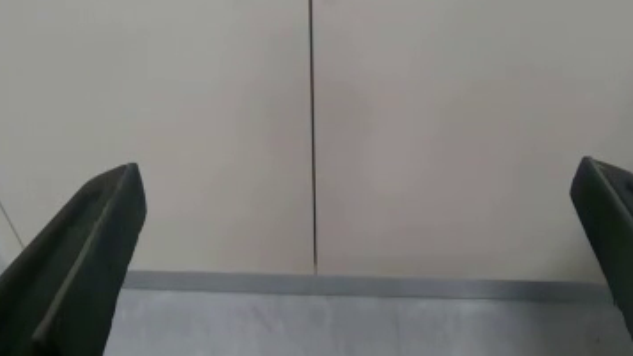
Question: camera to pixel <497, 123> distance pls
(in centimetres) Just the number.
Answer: 65.5

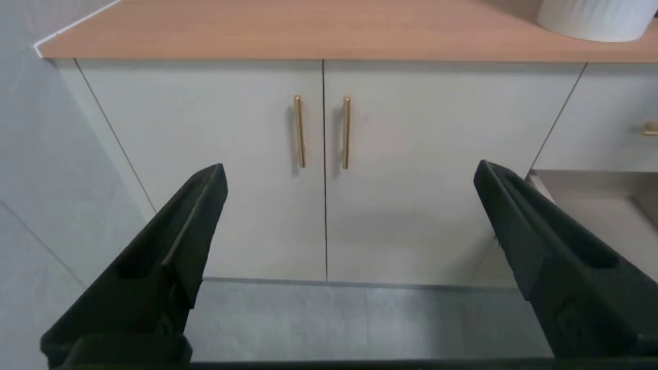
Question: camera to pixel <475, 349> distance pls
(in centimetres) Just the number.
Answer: 97.4

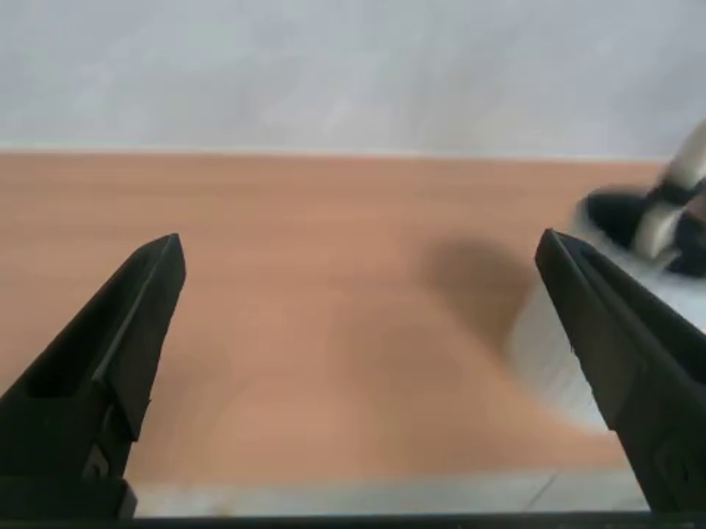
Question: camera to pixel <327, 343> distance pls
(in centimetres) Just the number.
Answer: 55.2

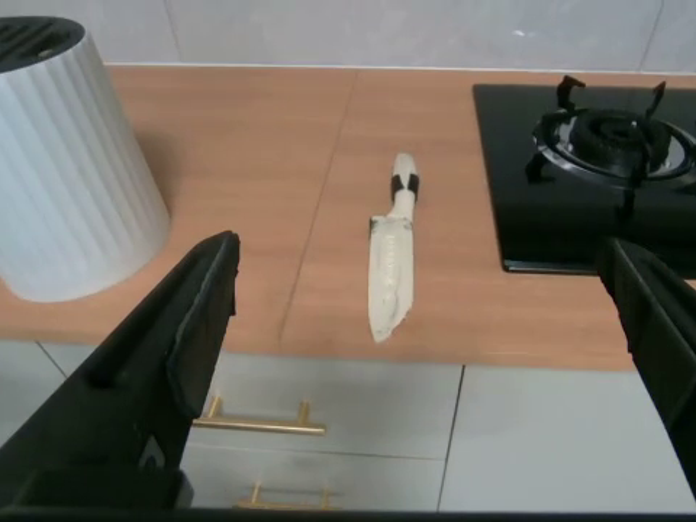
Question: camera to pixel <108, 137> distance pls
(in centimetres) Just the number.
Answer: 41.5

